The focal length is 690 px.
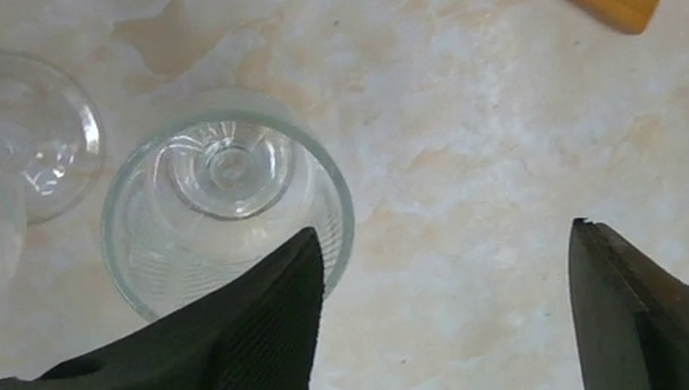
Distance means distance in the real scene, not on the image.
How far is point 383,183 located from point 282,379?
8.32 inches

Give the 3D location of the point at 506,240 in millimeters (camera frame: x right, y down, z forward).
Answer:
(82, 23, 337)

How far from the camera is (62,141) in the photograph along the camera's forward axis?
29.4 cm

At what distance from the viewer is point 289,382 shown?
0.388 feet

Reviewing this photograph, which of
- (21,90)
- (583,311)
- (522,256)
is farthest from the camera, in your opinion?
(522,256)

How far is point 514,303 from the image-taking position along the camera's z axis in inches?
13.62

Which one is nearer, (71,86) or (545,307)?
(71,86)

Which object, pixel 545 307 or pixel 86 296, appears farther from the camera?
pixel 545 307

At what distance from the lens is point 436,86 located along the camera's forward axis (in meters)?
0.312

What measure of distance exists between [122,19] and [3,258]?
10.8 centimetres

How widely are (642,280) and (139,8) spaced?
0.789ft

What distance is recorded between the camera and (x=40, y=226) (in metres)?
0.301

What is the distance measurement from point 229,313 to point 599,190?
0.925 ft

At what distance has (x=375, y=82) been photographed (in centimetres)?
30.8

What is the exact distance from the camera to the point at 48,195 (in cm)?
29.9

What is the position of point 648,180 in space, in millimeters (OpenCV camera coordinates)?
(161, -7, 342)

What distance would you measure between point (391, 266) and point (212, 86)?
0.116 metres

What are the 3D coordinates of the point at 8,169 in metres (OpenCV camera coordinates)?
(-0.131, -0.011, 0.294)

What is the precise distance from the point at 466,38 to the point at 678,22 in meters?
0.116

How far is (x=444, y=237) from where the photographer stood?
1.085 feet

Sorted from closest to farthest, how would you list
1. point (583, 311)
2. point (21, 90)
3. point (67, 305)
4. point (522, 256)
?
point (583, 311), point (21, 90), point (67, 305), point (522, 256)

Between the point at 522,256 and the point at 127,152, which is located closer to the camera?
the point at 127,152

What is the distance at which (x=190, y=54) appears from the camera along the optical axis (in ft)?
0.961
